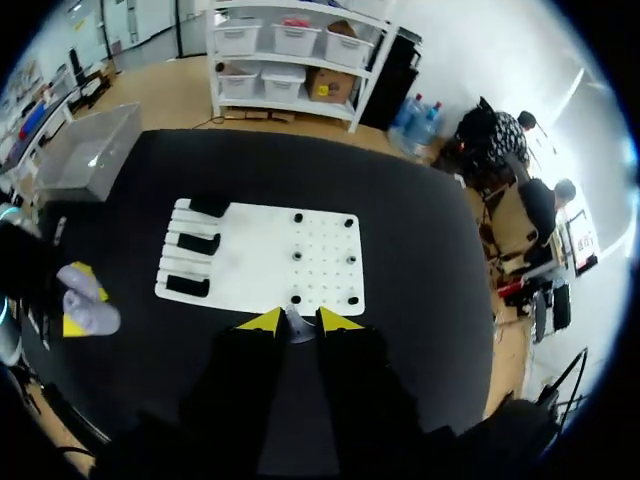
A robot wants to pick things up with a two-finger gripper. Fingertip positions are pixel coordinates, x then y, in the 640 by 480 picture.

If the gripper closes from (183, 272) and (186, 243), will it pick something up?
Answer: No

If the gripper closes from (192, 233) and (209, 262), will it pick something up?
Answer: No

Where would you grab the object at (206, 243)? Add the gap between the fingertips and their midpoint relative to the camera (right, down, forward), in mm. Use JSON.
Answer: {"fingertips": [[199, 262], [203, 233]], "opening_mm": 42, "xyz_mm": [-146, 19, 264]}

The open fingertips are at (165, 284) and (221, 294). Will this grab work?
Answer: Yes

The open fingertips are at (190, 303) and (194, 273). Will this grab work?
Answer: Yes

